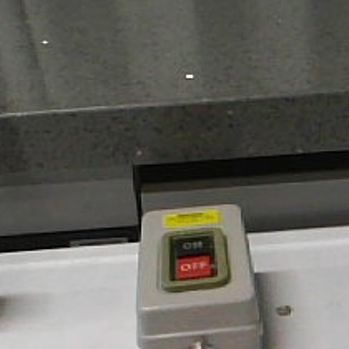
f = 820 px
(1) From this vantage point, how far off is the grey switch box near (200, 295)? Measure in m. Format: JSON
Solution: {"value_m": 0.379}
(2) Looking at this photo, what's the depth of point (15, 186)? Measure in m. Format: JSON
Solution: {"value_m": 0.526}
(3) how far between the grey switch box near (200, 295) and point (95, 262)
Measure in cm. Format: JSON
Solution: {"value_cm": 15.0}
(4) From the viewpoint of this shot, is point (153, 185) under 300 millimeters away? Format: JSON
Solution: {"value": false}
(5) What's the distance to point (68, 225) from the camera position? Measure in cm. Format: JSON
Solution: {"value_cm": 54.0}
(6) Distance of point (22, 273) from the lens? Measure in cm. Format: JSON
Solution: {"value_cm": 51.0}
